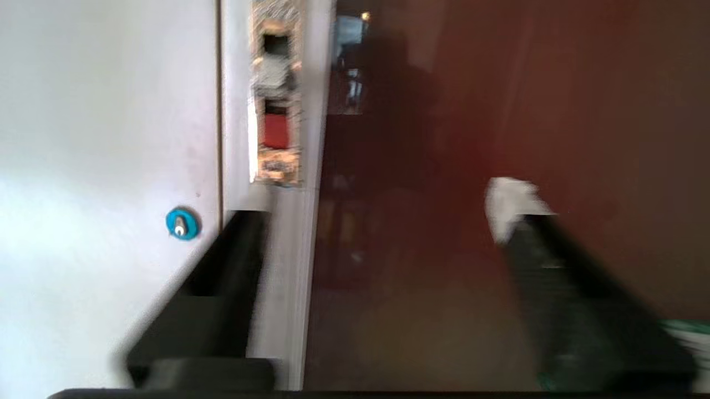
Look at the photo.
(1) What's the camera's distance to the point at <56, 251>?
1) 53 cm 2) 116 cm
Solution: 1)
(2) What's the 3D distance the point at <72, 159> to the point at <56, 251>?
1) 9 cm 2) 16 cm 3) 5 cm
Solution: 2)
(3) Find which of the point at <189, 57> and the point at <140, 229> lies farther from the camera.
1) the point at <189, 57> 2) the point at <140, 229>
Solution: 2)
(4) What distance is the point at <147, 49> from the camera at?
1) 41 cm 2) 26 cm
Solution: 1)
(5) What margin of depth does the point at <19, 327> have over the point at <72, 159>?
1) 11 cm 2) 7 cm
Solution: 1)
